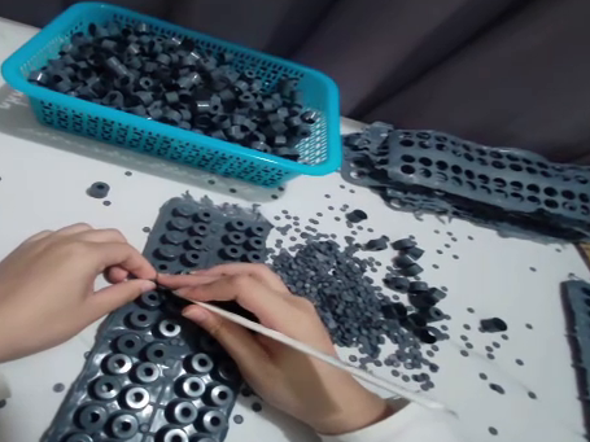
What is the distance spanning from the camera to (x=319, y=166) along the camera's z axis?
1.162 feet

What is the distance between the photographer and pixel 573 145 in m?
0.597

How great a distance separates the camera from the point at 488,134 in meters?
0.572

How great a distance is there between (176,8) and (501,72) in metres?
0.348

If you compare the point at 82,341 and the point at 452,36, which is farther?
the point at 452,36

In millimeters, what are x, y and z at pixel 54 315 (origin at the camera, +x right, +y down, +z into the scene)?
(-119, 64, 180)

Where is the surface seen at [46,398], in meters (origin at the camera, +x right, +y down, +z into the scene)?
(-0.131, 0.128, 0.192)

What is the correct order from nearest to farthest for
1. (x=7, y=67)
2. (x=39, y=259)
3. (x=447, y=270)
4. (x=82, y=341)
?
(x=39, y=259) → (x=82, y=341) → (x=7, y=67) → (x=447, y=270)

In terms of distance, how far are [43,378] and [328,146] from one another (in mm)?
310

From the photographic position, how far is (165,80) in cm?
33.7

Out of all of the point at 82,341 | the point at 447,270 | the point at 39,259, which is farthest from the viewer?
the point at 447,270

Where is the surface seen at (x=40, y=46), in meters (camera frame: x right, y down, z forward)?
(-0.203, -0.191, 0.283)

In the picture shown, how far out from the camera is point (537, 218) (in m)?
0.521

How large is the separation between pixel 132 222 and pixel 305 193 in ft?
0.592

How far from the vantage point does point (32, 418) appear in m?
0.183

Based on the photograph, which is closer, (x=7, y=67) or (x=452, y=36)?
(x=7, y=67)

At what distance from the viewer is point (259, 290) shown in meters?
0.226

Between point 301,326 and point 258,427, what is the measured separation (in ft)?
0.292

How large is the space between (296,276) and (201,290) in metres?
0.114

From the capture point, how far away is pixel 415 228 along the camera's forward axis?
0.449 metres

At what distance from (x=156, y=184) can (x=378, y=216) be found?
22.1 centimetres

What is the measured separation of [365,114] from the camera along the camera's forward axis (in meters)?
0.534
